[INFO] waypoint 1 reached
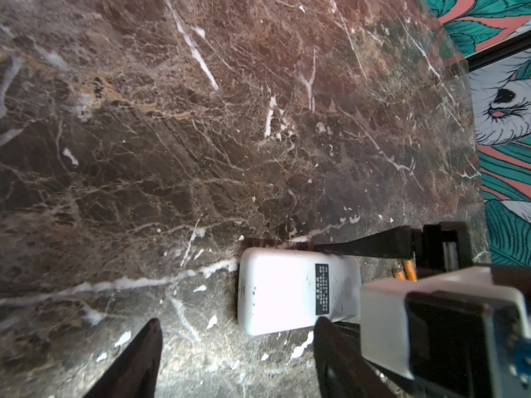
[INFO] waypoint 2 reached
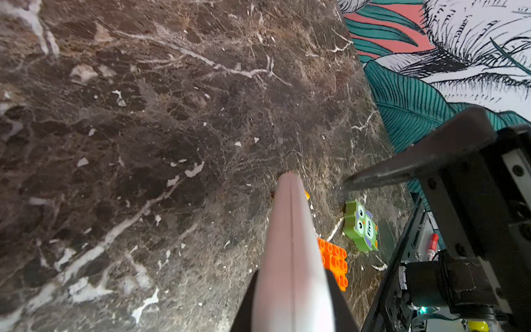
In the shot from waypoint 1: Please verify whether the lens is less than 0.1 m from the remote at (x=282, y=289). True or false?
False
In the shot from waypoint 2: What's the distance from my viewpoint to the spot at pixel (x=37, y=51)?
Looks like 0.180 m.
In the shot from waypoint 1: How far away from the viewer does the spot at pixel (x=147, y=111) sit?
Depth: 0.142 m.
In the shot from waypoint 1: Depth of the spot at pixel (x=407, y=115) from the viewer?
0.412 m, roughly.
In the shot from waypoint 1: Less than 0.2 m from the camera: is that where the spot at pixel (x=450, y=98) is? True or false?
False
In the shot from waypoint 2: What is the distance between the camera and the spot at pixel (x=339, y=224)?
About 0.389 m.
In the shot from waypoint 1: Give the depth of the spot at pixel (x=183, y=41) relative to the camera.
That's 0.163 m.
